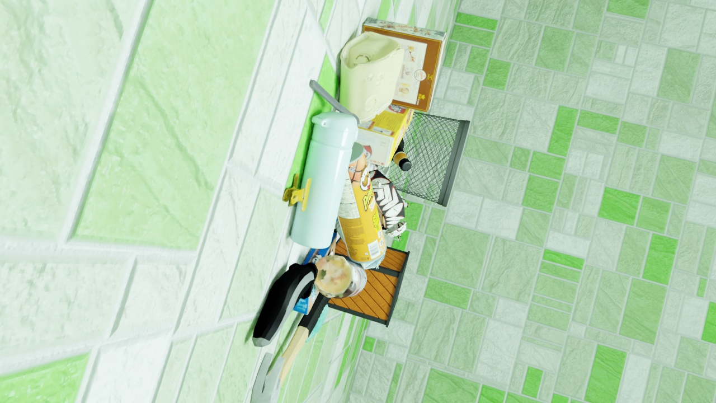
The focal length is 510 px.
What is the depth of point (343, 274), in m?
0.940
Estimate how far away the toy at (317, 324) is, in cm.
113.9
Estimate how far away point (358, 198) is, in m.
0.868
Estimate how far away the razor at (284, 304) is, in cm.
77.6
